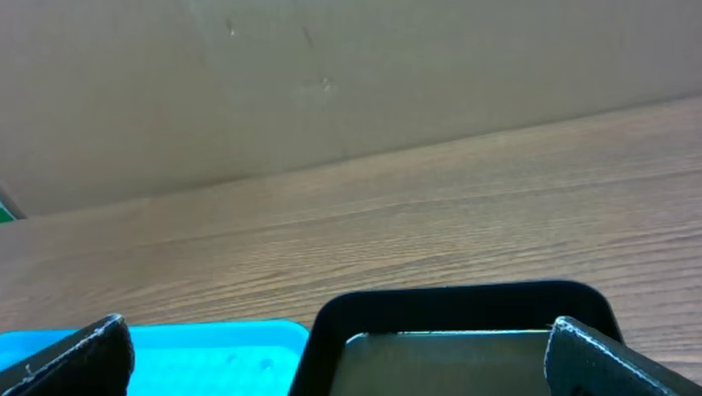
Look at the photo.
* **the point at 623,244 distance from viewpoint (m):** 0.35
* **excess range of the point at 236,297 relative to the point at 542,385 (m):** 0.17
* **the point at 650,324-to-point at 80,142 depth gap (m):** 0.44
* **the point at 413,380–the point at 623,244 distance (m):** 0.20
